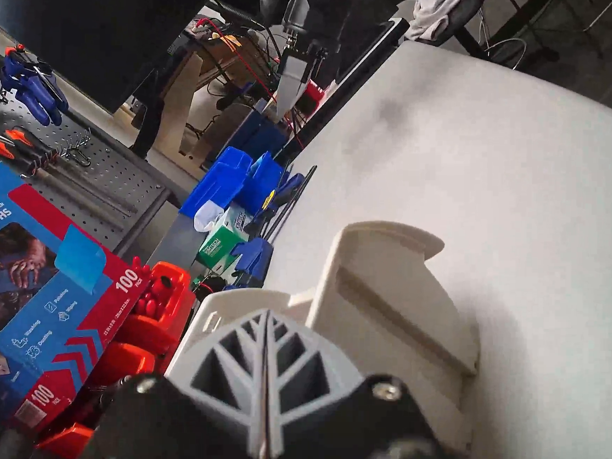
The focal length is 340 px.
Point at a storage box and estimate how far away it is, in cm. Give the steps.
Pixel: (226, 233)
Edges: (206, 266), (245, 211)
Apparent span = √((245 - 206)² + (266 - 211)²) = 67 px
True span ≈ 15.5 cm
Depth = focal length · true span / apparent span = 340 · 15.5 / 67 = 78.7 cm
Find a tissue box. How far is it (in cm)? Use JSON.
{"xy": [23, 345], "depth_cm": 27.8}
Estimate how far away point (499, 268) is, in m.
0.21
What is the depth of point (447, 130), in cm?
36.2
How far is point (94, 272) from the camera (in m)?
0.38
